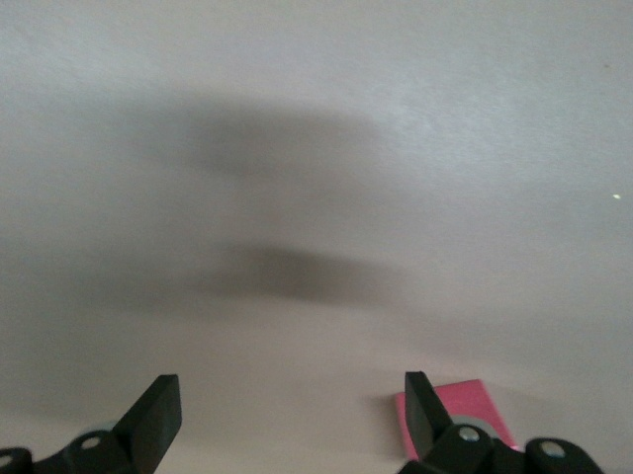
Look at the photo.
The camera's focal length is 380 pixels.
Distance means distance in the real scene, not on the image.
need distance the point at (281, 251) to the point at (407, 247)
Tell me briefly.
Looks like 8.0 cm.
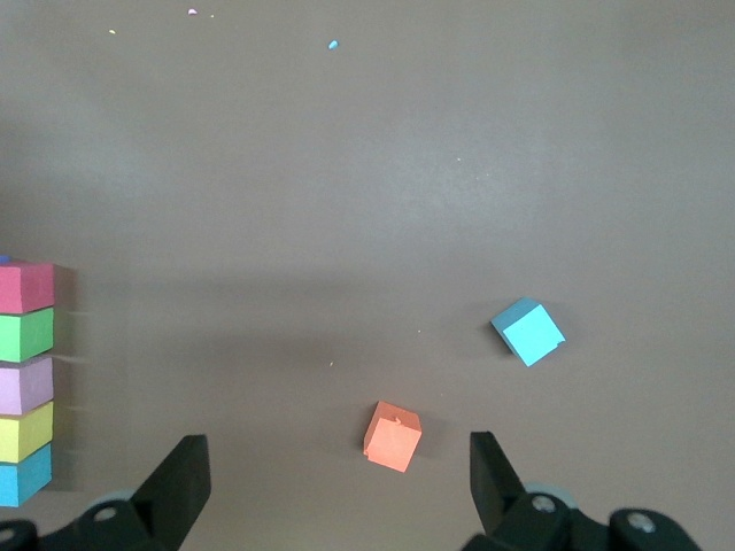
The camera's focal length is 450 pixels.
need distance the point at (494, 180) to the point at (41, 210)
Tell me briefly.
Looks like 61.9 cm.
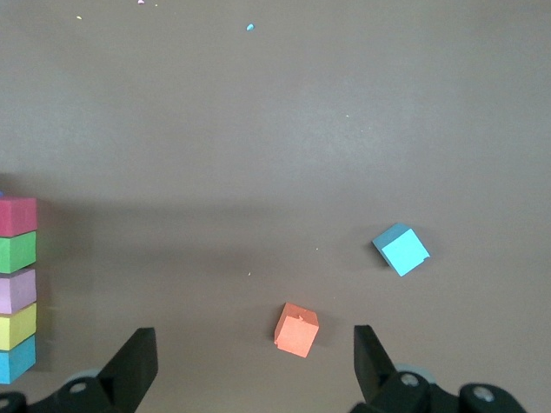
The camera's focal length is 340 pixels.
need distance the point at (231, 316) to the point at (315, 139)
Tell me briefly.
Looks like 35.8 cm.
